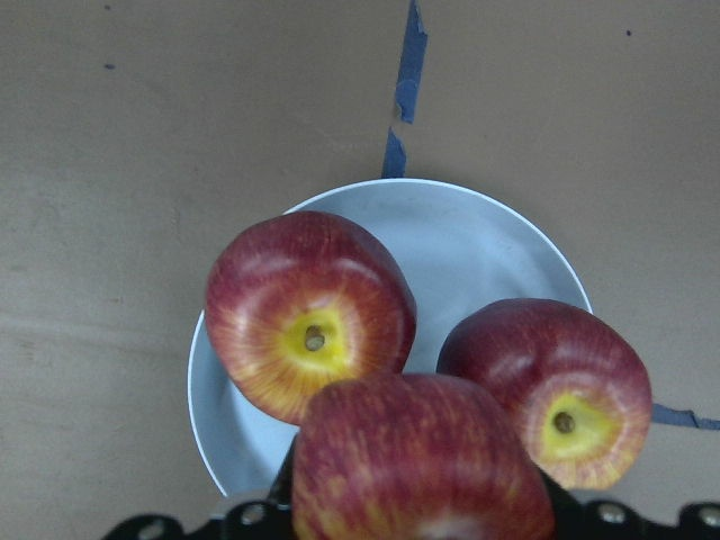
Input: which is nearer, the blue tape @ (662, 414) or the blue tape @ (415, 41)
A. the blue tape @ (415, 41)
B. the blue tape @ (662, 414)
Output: A.
